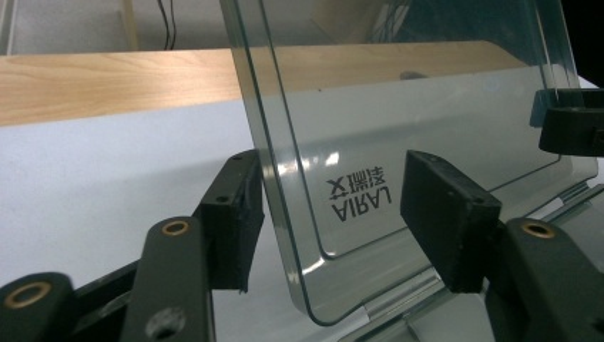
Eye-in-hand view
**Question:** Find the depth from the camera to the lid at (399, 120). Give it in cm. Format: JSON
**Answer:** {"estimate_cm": 16.3}

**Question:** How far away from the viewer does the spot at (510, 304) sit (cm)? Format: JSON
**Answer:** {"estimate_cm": 6.4}

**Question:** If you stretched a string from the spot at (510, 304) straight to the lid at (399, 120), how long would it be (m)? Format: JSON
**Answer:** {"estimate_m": 0.114}

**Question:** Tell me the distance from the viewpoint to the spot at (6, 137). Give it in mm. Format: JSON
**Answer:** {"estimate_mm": 146}

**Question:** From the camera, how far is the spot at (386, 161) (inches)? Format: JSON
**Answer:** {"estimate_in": 6.1}

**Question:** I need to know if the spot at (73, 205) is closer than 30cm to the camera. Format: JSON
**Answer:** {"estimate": true}

